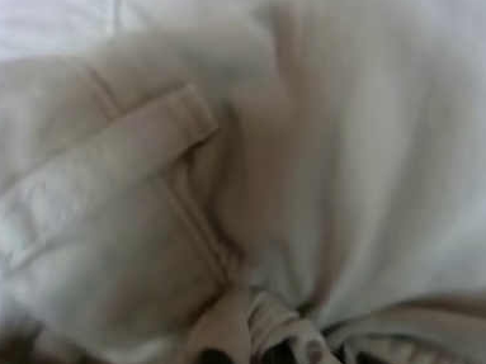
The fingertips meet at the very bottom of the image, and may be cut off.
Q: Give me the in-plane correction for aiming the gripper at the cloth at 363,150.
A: right: 3.7 cm / up: 3.3 cm
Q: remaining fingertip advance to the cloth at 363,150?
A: 5.8 cm
